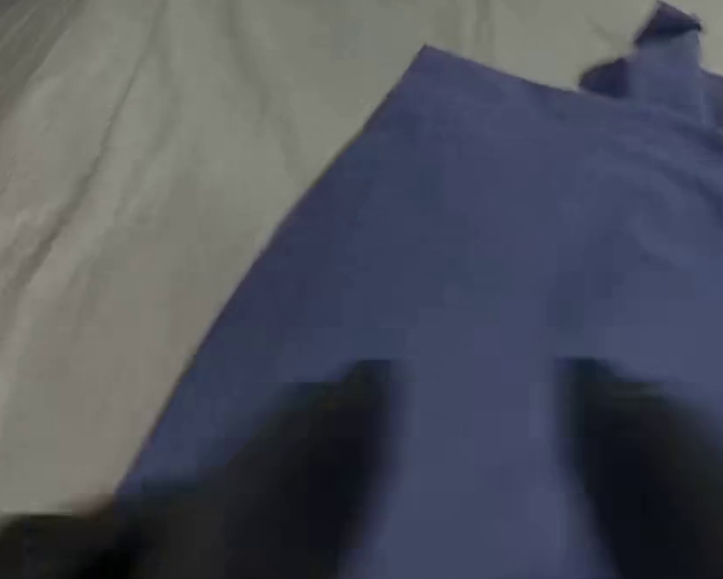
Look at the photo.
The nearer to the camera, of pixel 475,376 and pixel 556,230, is pixel 475,376.
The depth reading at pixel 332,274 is 0.239 metres.
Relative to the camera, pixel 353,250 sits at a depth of 0.242 metres.
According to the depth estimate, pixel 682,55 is 0.263 metres from the camera.
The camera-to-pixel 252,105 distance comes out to 0.295 metres.
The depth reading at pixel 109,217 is 0.270 metres.
